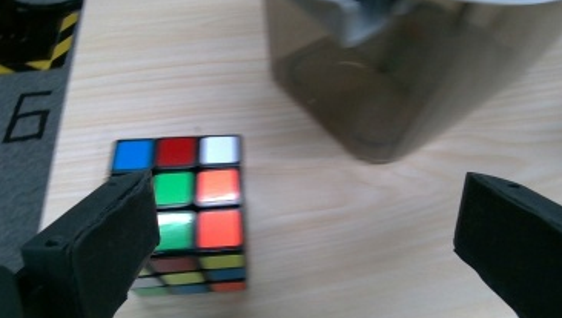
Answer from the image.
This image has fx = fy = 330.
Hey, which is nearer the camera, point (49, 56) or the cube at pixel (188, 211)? the cube at pixel (188, 211)
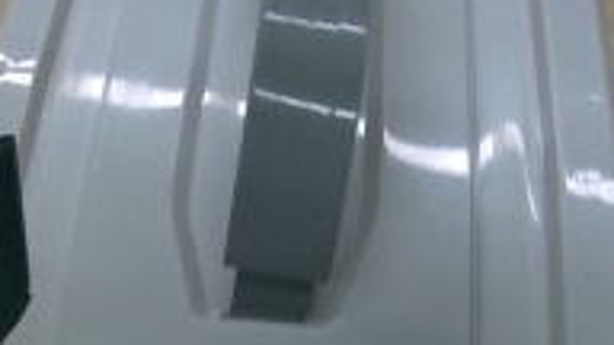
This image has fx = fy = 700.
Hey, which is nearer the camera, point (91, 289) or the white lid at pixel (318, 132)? the white lid at pixel (318, 132)
